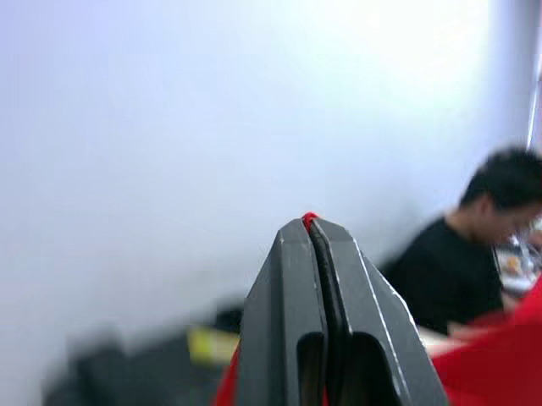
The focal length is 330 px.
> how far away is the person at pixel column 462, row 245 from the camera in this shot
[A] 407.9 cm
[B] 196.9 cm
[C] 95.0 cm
C
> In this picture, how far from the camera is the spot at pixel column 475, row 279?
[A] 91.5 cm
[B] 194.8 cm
A
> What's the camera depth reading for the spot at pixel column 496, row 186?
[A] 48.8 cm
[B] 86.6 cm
B
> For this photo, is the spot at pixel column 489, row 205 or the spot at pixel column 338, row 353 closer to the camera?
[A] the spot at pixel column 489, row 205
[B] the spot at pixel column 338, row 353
B
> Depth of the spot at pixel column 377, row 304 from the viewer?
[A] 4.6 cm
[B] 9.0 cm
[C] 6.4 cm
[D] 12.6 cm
C
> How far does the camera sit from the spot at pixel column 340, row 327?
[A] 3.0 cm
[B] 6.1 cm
B
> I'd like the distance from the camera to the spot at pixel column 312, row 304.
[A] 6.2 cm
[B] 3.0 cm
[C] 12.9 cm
A
